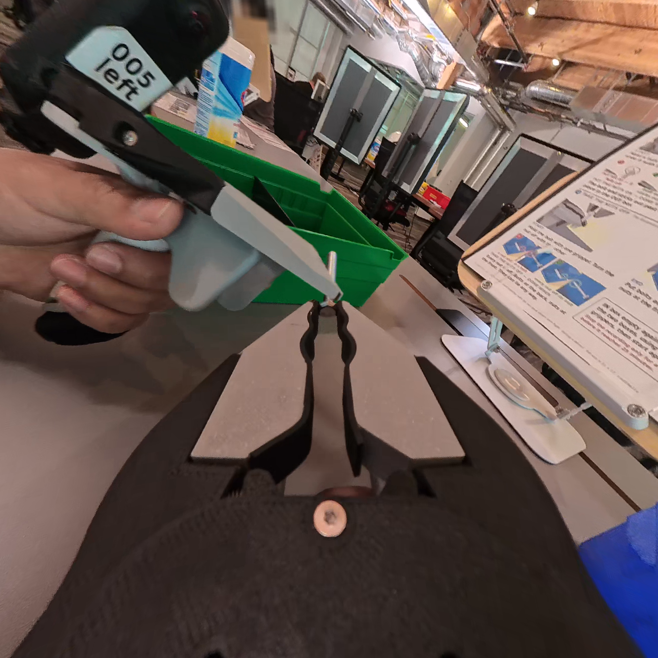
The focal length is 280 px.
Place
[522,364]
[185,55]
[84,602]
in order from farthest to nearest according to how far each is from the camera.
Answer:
1. [522,364]
2. [185,55]
3. [84,602]

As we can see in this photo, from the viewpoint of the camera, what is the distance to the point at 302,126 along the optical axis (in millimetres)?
2076

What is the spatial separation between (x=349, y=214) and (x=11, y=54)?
37.7cm

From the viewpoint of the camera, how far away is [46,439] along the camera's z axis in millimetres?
148

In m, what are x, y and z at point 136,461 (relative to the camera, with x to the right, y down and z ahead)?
(-0.044, 0.030, 0.063)

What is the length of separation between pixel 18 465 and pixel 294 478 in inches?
5.75

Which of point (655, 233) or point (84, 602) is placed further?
point (655, 233)

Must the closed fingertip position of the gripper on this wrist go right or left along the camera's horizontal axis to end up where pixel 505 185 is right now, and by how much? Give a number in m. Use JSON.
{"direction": "right", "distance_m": 0.494}

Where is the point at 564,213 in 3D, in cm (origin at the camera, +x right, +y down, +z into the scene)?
(31.7, -15.5, 37.1)

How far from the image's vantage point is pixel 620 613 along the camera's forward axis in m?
0.164

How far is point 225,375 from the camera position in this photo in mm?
87

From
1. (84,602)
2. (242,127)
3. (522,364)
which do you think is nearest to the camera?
(84,602)

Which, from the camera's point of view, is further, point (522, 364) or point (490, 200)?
point (490, 200)

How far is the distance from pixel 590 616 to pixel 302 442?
5.7cm

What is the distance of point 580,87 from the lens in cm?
438.9

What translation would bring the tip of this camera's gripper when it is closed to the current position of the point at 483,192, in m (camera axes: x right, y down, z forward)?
(0.457, -0.390, 0.665)

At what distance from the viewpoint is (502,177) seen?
77.7cm

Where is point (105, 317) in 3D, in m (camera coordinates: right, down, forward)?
(-0.129, -0.007, 0.158)

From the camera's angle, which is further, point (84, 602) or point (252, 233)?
point (252, 233)

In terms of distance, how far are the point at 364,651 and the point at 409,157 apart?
1.234 m

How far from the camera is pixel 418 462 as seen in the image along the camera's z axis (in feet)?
0.207

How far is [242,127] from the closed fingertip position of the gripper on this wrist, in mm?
1311

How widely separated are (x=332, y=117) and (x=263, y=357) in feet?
4.610

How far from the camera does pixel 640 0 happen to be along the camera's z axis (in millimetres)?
2696

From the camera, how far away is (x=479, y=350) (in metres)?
0.505

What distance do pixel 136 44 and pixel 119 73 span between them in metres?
0.017

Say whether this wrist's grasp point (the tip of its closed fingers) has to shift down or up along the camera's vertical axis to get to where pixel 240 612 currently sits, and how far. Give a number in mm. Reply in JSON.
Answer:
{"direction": "down", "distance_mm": 55}
